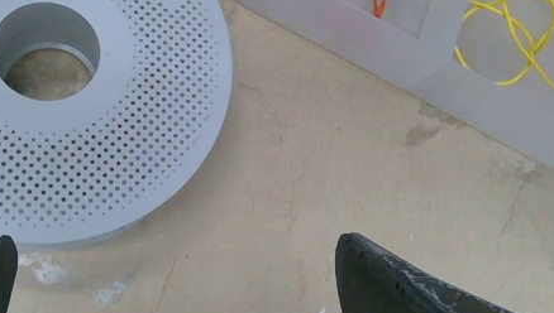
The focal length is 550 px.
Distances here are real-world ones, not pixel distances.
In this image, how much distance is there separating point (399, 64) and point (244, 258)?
17.1 cm

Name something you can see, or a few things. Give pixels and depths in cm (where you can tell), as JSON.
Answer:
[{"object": "worktop", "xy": [266, 227], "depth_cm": 35.8}, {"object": "tray", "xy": [531, 131], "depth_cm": 41.3}, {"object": "spool", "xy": [33, 80], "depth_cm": 32.2}, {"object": "yellow cable", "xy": [553, 29]}]

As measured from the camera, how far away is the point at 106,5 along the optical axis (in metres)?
0.282

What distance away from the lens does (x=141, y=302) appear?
1.044 ft

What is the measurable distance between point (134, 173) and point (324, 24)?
0.583 ft

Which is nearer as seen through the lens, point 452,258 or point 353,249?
point 353,249

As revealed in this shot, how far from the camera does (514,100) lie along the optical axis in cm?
38.8

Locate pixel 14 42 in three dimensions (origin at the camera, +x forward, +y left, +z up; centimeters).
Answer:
(29.1, 14.9, 6.5)

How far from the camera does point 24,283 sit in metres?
0.296

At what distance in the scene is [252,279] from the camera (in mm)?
347

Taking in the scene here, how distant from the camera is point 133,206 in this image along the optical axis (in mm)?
263

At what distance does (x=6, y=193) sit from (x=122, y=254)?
0.095m

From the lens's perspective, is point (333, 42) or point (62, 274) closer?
point (62, 274)

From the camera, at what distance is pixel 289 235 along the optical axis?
0.363 meters

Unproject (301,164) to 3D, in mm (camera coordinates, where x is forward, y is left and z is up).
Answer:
(377, -15, -6)

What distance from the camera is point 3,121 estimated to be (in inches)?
9.79

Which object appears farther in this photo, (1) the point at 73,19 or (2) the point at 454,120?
(2) the point at 454,120

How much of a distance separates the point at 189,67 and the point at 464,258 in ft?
0.807
